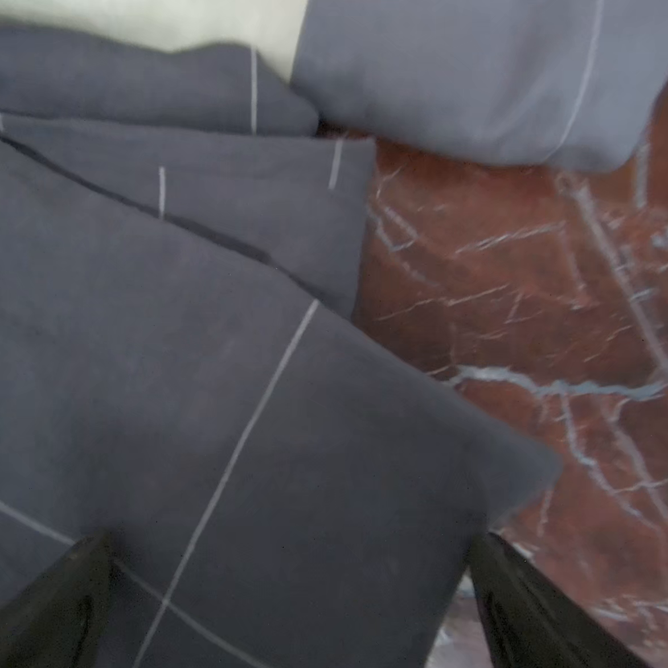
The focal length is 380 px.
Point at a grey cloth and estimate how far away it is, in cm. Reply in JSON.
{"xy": [485, 79], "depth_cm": 10.0}
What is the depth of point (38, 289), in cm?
9.3
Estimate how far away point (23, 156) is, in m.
0.095
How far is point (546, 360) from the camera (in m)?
0.115
